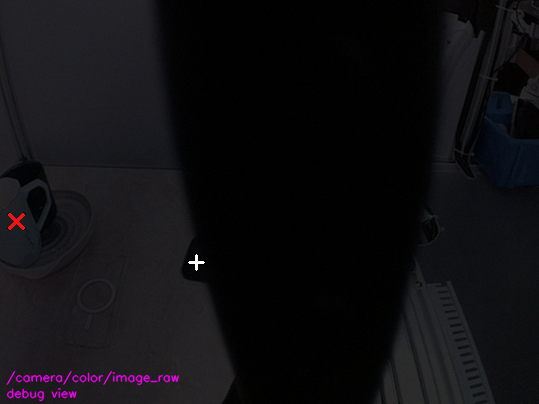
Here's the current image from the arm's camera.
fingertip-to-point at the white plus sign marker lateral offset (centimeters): left by 12
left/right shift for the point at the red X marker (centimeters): left by 35
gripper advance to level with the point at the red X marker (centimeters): 20
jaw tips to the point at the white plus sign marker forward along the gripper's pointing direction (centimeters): 27
